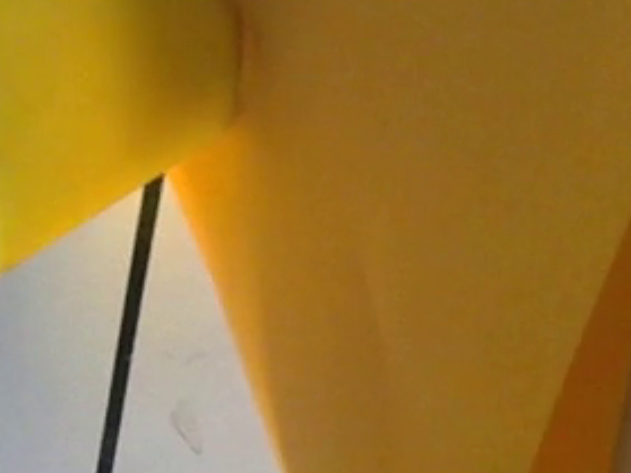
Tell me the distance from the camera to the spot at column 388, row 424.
~3.8 inches
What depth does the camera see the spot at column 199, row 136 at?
~4.2 inches
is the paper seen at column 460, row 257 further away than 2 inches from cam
Yep
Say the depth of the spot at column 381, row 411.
~3.8 inches
